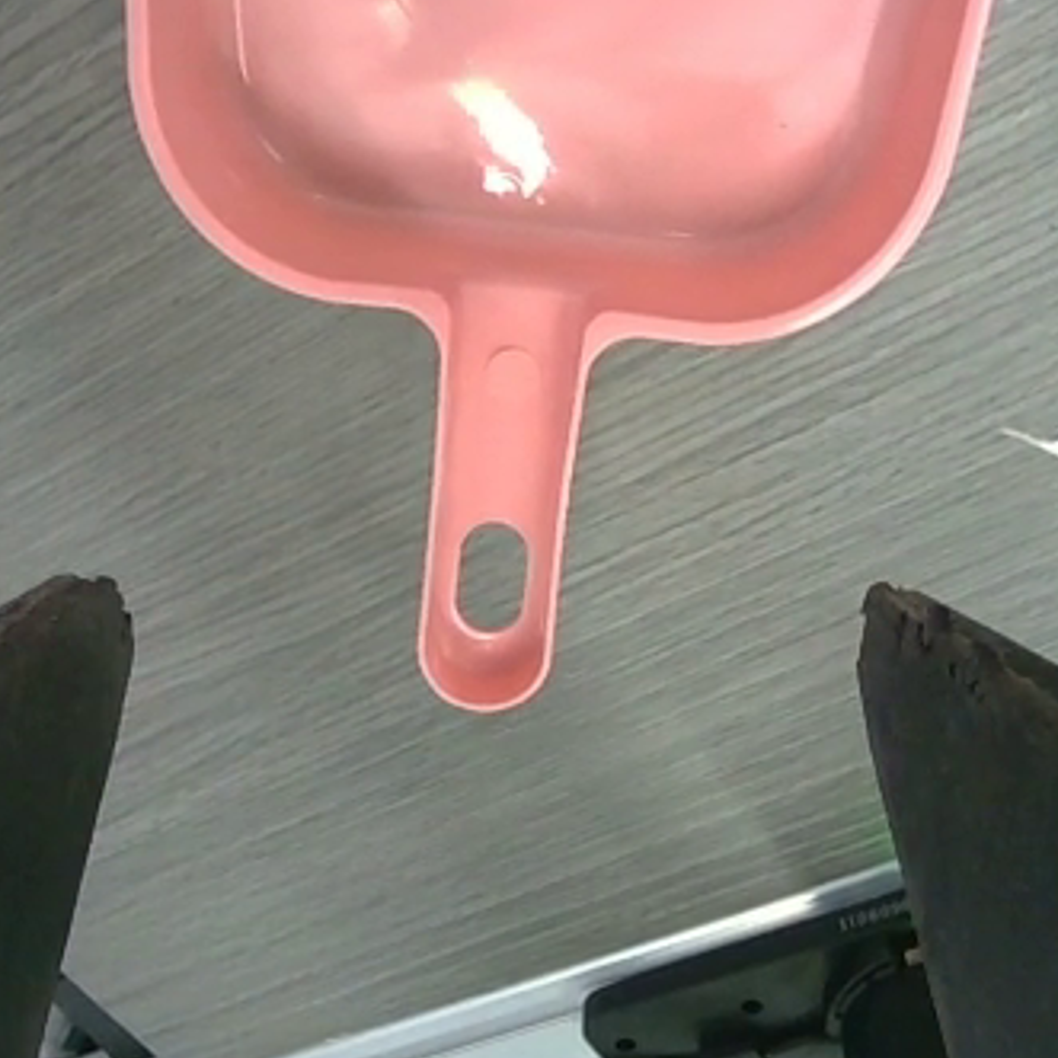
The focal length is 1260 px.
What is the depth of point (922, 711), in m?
0.13
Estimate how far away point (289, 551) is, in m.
0.29
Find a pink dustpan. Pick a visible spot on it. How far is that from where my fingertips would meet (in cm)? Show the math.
Where the fingertips would meet: at (492, 608), depth ≈ 14.9 cm
Pink dustpan: at (557, 1), depth ≈ 22.4 cm
Ahead = object depth − fingertip depth = 22.4 − 14.9 = 7.5 cm
Right of the fingertips ≈ 1.0 cm
Down from the fingertips ≈ -9.9 cm
Total distance = √(ahead² + right² + down²) = √(7.5² + 1.0² + (-9.9)²) = 12.5 cm
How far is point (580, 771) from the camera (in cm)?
31.9
